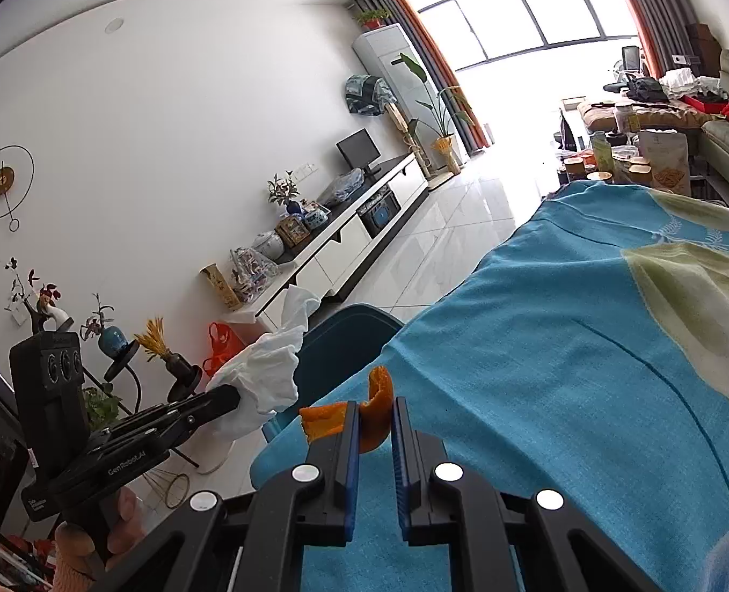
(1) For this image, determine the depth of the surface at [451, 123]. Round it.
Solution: about 120 inches
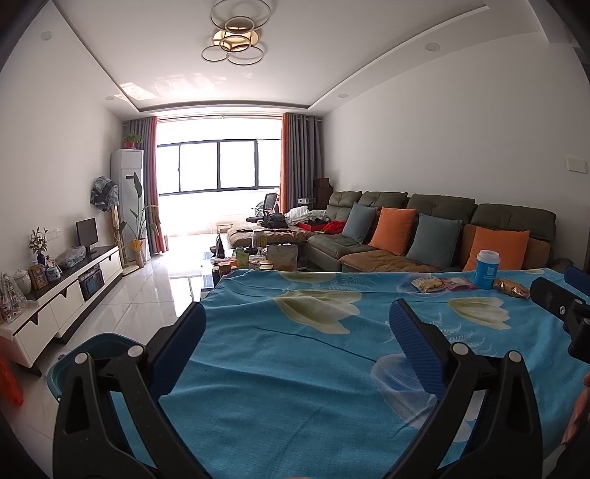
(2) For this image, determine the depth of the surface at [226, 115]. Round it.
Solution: about 134 inches
